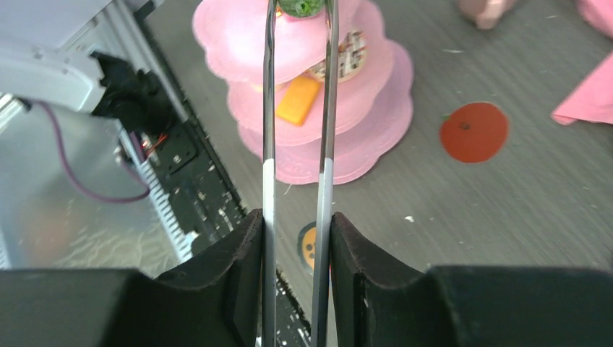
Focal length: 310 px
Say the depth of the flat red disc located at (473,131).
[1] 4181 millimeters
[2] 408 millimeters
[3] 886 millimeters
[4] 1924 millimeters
[2] 408 millimeters
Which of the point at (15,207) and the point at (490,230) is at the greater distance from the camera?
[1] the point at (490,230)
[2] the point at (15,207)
[2] the point at (15,207)
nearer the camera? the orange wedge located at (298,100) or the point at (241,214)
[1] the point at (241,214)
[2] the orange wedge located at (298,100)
[2] the orange wedge located at (298,100)
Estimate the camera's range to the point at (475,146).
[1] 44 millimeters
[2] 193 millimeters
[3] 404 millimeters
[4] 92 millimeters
[3] 404 millimeters
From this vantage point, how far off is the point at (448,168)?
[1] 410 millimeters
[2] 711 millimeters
[1] 410 millimeters
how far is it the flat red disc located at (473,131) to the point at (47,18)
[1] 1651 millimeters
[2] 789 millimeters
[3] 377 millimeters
[2] 789 millimeters
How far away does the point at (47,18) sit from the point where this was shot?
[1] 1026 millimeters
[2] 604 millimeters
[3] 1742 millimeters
[2] 604 millimeters
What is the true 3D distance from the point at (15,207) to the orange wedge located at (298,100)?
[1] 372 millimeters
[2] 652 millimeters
[2] 652 millimeters
